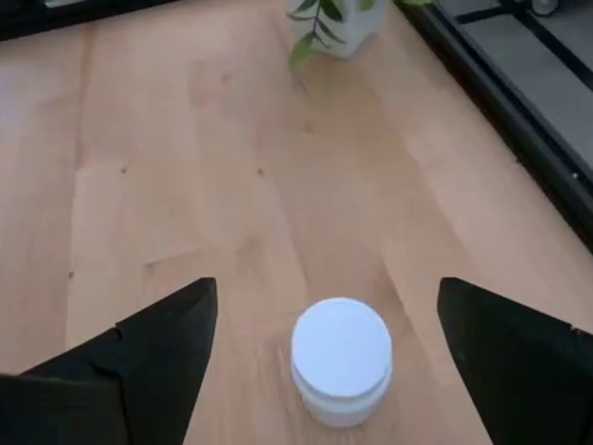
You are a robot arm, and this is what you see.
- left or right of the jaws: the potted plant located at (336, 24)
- right
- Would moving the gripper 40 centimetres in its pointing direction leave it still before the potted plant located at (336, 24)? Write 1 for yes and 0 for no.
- 0
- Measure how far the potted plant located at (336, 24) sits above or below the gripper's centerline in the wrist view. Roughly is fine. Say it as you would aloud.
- nine centimetres up
